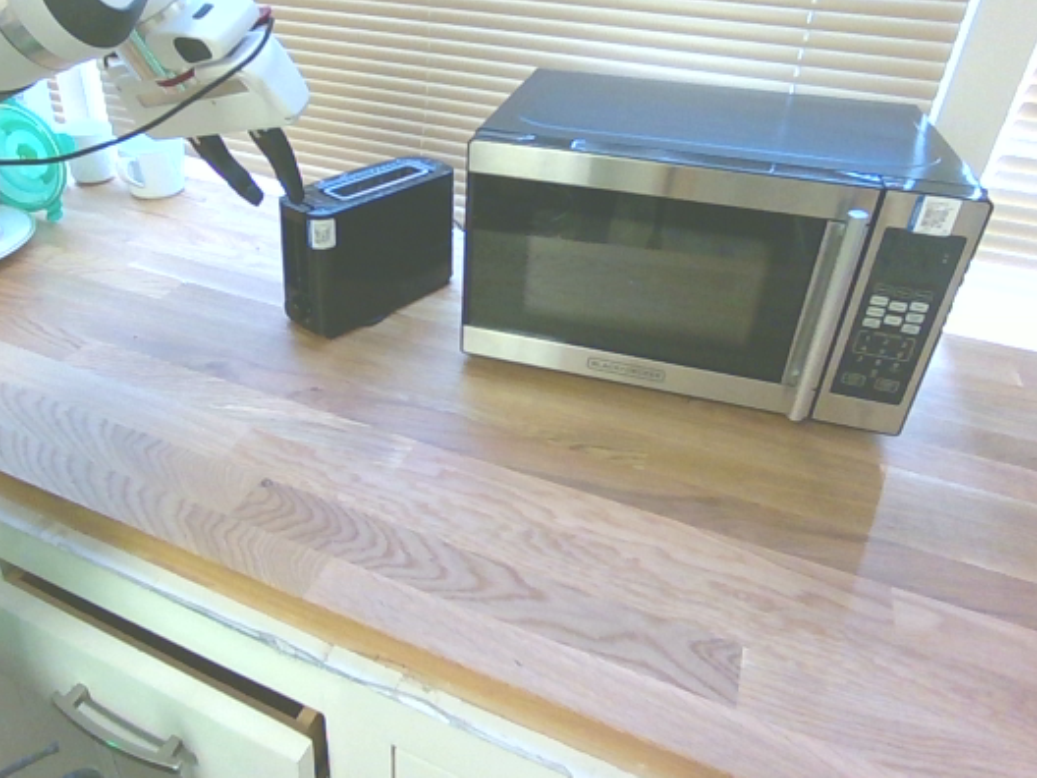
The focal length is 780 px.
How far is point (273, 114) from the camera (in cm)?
66.5
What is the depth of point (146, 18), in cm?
61.2
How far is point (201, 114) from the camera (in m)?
0.705
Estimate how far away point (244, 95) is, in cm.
66.1
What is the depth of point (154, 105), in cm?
72.2
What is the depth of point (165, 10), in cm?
61.6
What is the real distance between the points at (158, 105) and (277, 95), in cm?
14.8
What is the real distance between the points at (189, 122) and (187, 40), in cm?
11.9
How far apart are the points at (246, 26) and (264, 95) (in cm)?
5.6
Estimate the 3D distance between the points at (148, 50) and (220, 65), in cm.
6.0
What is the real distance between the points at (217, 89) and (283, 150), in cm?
8.1
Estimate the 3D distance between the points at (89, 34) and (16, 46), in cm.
5.3
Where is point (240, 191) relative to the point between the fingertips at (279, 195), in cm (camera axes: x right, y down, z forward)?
-4.0, -0.4, 0.1
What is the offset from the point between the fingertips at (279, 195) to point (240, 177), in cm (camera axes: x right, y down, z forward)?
-3.9, -1.7, -0.4
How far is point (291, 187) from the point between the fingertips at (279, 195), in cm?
4.3
